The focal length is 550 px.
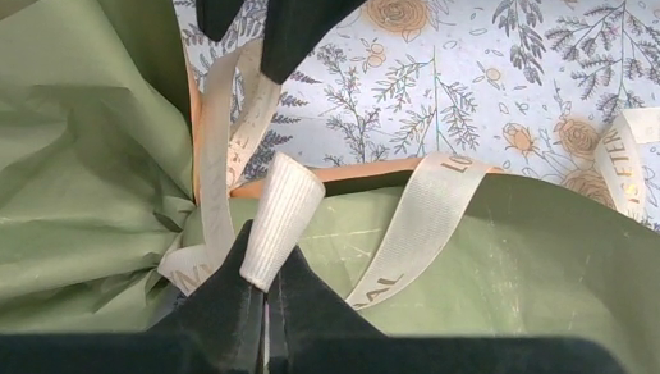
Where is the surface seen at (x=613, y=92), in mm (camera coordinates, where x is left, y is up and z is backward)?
(-182, 61, -370)

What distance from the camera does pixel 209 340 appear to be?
74 millimetres

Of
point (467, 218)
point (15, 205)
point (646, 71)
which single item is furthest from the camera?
point (646, 71)

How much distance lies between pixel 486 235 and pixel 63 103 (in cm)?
17.8

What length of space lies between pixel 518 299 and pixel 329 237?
92 millimetres

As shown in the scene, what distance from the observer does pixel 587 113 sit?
358mm

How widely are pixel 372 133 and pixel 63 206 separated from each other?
0.588 feet

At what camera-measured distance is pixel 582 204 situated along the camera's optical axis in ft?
0.761

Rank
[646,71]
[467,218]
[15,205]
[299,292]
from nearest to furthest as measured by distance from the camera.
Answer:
[299,292]
[15,205]
[467,218]
[646,71]

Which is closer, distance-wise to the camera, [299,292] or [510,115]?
[299,292]

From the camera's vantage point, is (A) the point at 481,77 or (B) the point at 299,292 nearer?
(B) the point at 299,292

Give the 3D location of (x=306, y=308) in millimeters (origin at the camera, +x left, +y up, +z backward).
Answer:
(4, -19, -89)

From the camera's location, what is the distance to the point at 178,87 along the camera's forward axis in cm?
20.8

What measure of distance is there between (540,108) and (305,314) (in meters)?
0.308

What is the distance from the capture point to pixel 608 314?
0.244m

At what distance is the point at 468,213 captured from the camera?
0.244m

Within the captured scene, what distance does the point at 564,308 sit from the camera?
0.246 meters

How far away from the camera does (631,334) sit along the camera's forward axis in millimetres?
243

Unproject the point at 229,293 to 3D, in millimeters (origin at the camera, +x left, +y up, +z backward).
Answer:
(17, -18, -93)

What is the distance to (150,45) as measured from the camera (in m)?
0.200

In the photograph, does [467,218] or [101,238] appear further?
[467,218]

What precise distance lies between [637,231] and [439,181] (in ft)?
0.270

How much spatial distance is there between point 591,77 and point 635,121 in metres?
0.038
